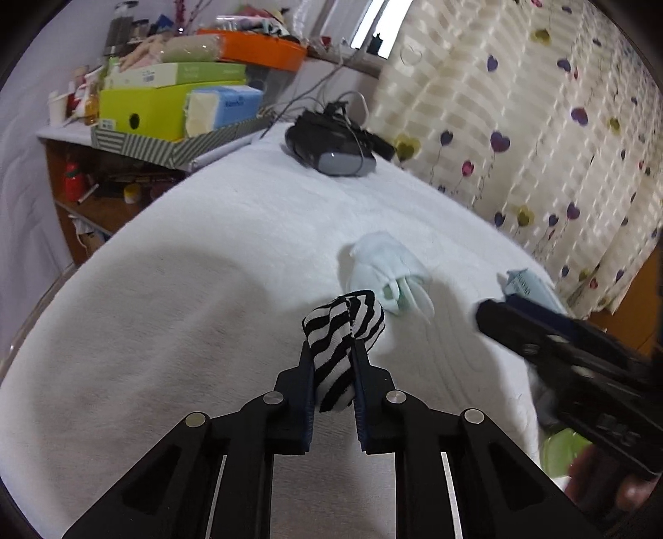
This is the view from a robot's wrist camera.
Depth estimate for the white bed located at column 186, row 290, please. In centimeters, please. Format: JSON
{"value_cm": 14.9}
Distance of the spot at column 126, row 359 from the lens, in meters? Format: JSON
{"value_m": 0.104}
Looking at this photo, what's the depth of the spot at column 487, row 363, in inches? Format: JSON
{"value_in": 8.0}
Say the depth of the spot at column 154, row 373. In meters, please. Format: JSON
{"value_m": 0.107}
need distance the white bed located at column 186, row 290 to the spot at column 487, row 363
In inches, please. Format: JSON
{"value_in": 10.3}
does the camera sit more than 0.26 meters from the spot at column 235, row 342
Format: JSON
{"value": false}
